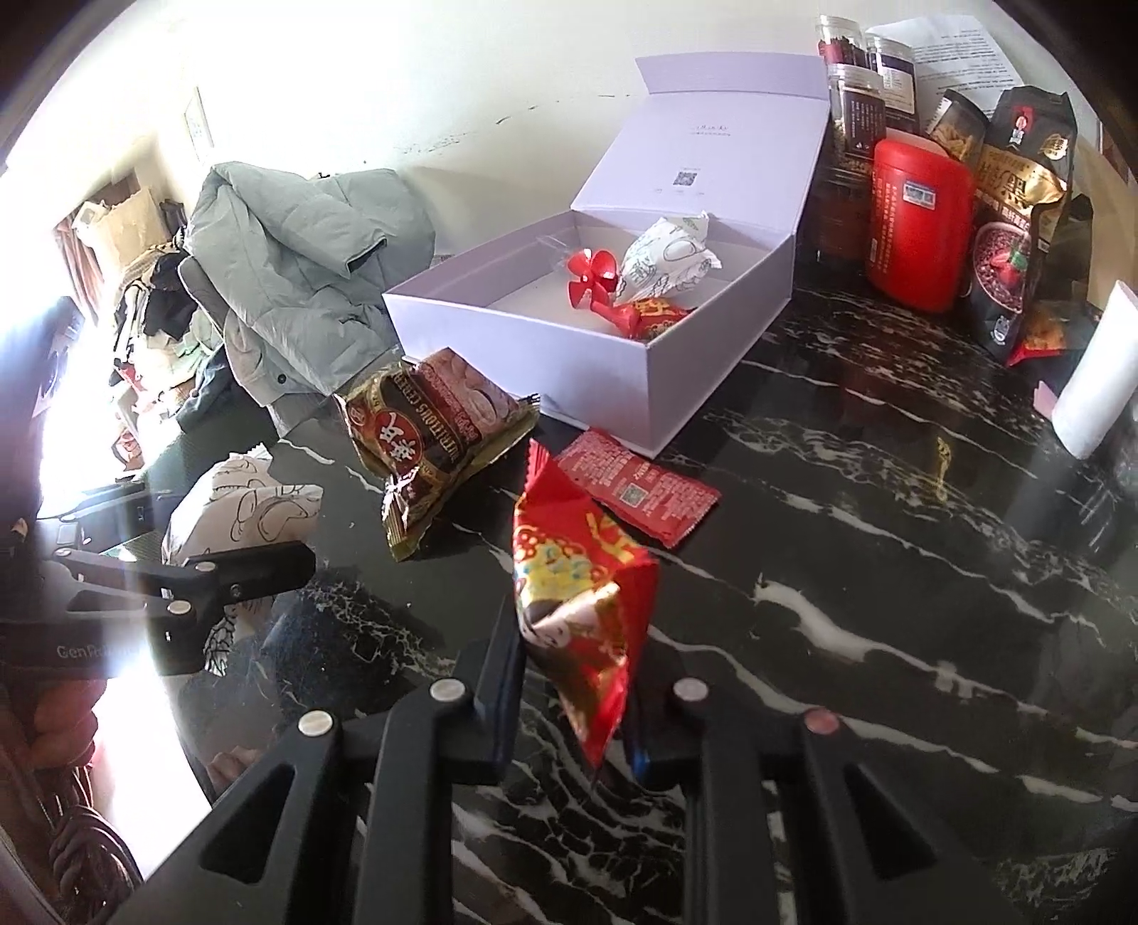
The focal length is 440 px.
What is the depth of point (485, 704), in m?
0.07
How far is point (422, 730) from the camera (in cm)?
6.3
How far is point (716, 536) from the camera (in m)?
0.17
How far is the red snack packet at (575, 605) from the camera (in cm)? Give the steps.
Actual size ≈ 2.8 cm
Endpoints: (516, 605), (653, 605)
Size in pixels = 653 - 516 = 137 px
Distance from the camera = focal length * actual size / size in pixels = 440 * 2.8 / 137 = 9.0 cm
